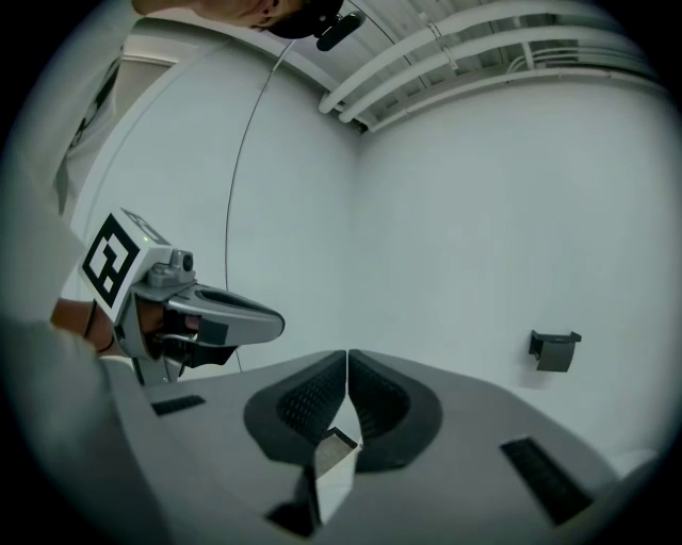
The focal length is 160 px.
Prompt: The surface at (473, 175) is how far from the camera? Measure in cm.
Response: 60.5cm

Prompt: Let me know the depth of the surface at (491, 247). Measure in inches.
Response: 21.1in

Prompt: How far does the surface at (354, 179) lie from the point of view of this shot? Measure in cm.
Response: 120.2cm

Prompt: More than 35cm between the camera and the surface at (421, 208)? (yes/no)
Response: Yes

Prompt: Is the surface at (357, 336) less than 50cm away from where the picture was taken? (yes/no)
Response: No

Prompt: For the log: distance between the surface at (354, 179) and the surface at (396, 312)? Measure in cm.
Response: 106.3cm

